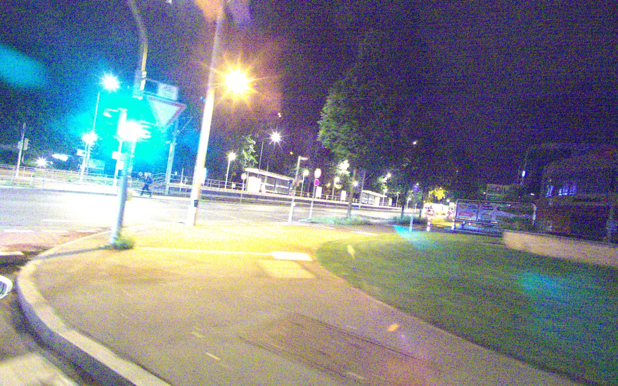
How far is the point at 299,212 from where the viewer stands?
3077 cm

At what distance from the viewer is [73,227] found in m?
9.17

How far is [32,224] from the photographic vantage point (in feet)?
28.5

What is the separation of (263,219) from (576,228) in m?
56.5

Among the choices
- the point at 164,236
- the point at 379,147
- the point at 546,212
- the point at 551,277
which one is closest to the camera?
the point at 551,277

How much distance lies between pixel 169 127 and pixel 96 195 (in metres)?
15.4

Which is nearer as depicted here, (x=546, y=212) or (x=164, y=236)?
(x=164, y=236)

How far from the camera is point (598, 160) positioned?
42.1 metres

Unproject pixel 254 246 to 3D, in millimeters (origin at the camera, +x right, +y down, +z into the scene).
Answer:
(-1513, 1153, 8558)

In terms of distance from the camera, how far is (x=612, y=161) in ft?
133

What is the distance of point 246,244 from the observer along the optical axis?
8696mm

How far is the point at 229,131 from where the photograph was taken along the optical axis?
53.3 metres

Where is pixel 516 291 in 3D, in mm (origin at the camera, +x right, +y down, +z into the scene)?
(3198, 1344, 4924)

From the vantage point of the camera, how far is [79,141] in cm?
4220

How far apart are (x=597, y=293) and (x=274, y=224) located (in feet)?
44.4

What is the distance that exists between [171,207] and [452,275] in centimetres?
1681

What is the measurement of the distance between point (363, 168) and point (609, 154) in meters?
37.5

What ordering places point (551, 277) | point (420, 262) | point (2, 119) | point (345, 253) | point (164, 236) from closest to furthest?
point (551, 277)
point (420, 262)
point (345, 253)
point (164, 236)
point (2, 119)

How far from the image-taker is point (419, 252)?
24.5 feet

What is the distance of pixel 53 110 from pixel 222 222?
40563mm

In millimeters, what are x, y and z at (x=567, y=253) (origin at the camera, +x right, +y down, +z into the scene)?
(5287, 1022, 6529)

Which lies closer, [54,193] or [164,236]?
[164,236]
